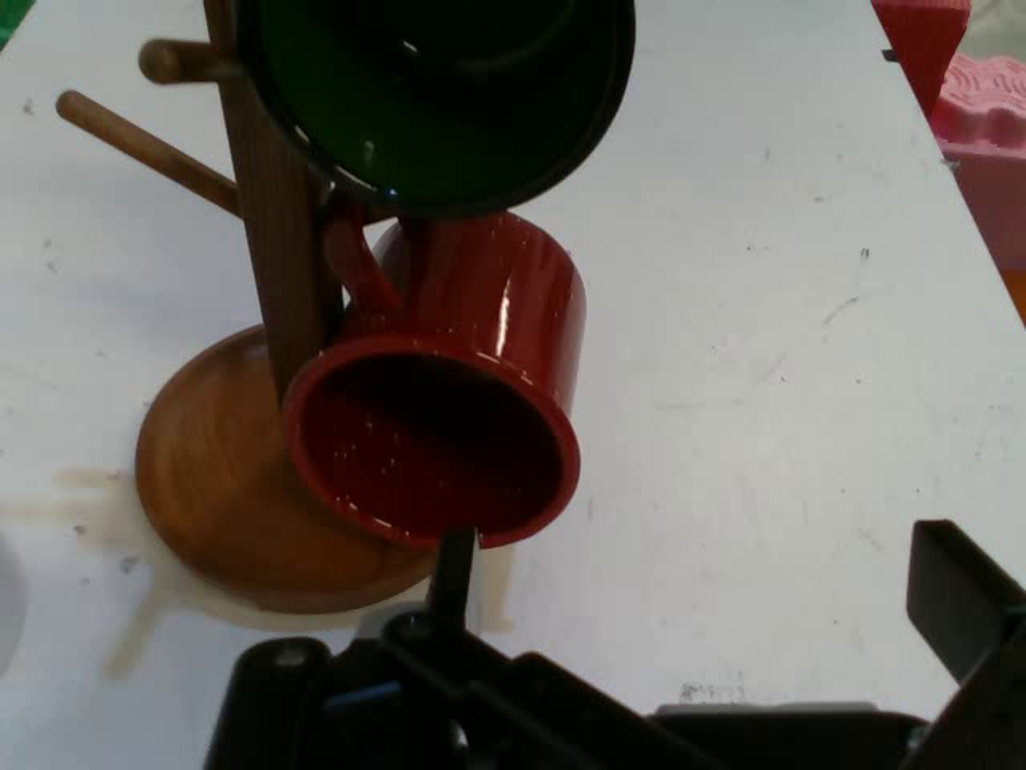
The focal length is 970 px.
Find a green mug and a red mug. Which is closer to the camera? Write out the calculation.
Green mug: at (443, 108), depth ≈ 28.4 cm
Red mug: at (428, 429), depth ≈ 38.2 cm
Comparison: 28.4 < 38.2
Answer: green mug
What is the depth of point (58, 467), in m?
0.409
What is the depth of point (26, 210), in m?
0.519
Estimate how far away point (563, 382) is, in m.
0.313
